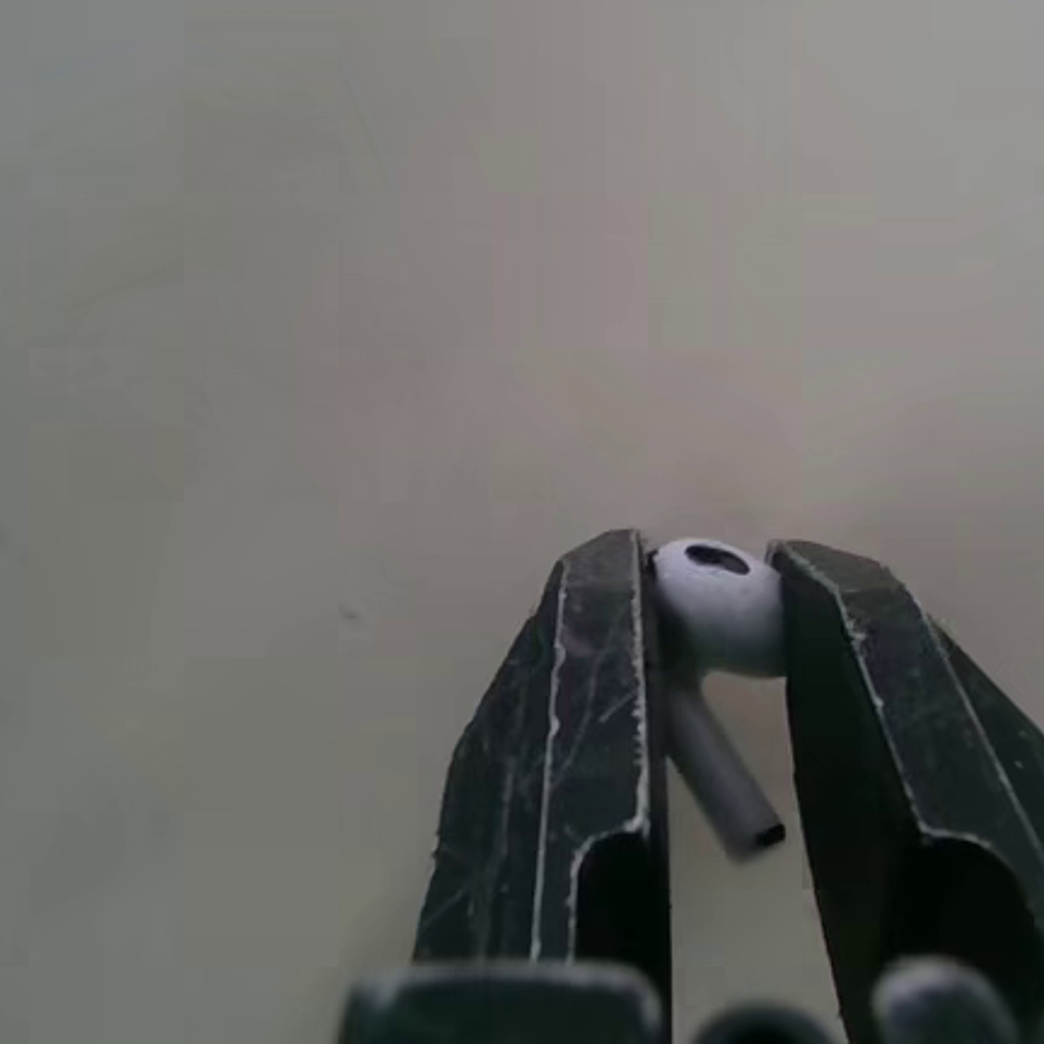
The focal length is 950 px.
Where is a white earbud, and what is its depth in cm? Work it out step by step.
Location: (721, 595)
Opposite edges: (715, 543), (721, 671)
Size in the image = sqrt((721 - 715)^2 + (671 - 543)^2) = 128 px
Actual size: about 1.3 cm
Distance from the camera = focal length * actual size / size in the image = 950 * 1.3 / 128 = 9.6 cm
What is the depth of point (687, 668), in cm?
9.4
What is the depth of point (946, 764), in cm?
6.3
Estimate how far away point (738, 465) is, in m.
0.102
